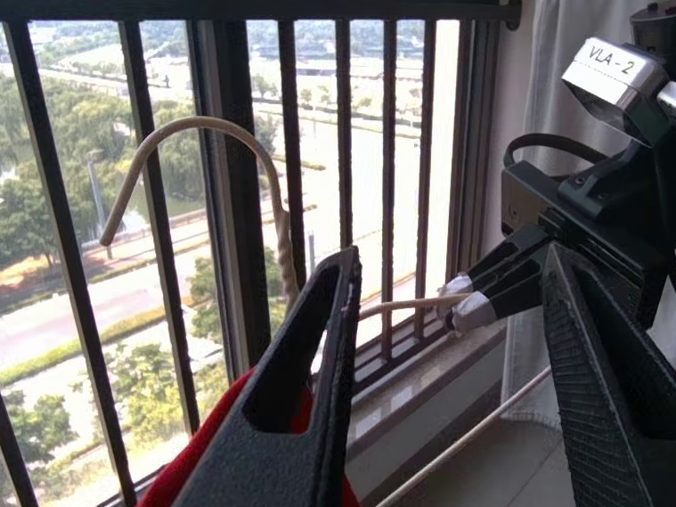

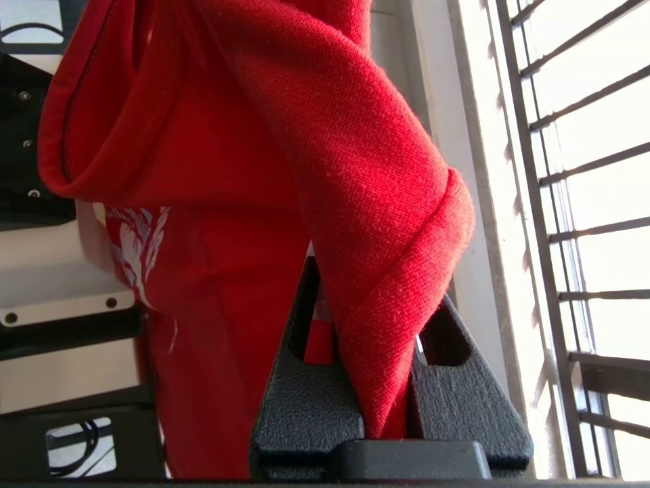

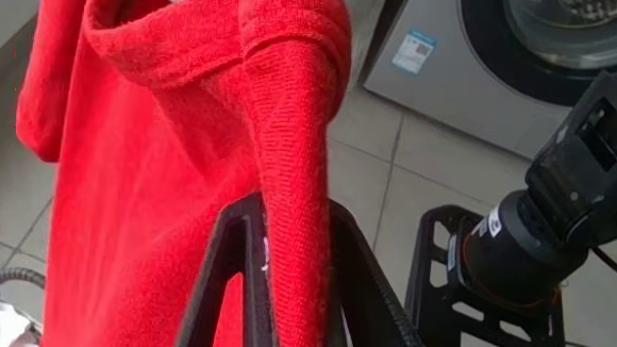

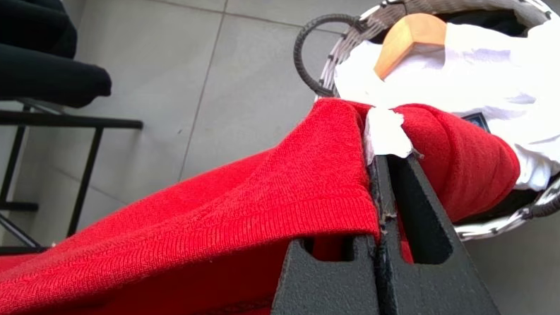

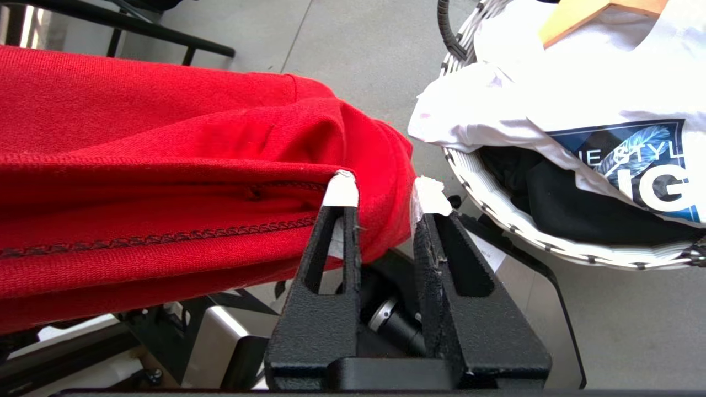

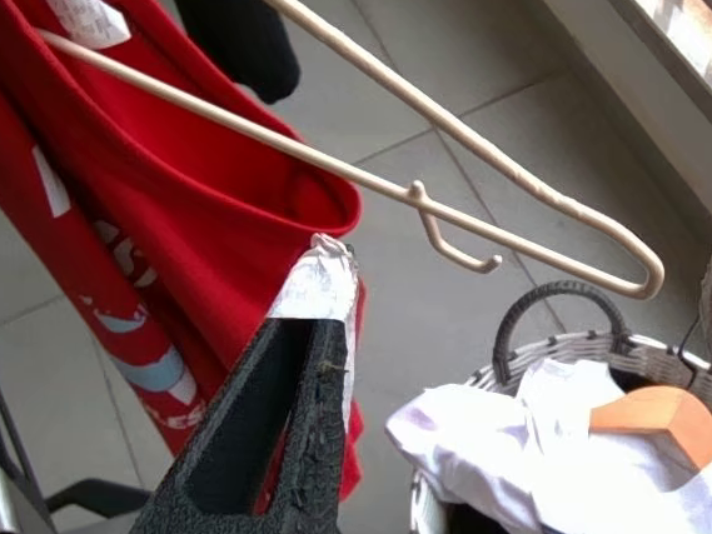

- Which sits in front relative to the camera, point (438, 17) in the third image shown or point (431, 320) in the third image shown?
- point (431, 320) in the third image shown
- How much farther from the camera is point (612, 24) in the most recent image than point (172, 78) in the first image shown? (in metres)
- 0.17 meters
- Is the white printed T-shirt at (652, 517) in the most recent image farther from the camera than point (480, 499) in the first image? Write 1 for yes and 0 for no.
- 0
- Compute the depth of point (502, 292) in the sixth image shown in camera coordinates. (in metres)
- 1.17 meters
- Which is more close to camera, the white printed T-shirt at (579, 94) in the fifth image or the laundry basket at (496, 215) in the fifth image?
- the white printed T-shirt
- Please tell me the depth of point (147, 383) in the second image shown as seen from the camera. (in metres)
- 0.46 meters
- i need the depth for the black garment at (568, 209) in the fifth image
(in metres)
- 0.42 meters
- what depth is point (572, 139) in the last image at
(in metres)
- 1.28 meters
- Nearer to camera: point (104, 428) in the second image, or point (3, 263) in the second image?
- point (3, 263) in the second image
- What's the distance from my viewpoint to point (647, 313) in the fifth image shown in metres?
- 0.65 meters
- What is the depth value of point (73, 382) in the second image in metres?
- 0.45 meters
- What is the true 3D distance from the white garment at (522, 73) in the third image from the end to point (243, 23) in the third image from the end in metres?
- 0.83 meters
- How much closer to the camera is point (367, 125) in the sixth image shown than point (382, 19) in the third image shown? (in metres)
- 0.24 meters
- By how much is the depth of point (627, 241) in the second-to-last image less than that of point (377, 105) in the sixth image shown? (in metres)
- 0.99 meters
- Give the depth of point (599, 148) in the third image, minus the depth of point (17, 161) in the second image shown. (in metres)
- 0.30 meters
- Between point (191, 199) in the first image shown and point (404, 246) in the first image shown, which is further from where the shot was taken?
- point (404, 246) in the first image shown
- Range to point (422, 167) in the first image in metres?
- 1.33 meters
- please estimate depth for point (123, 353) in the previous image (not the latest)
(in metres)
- 1.22 meters
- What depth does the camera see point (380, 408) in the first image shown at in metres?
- 1.30 meters
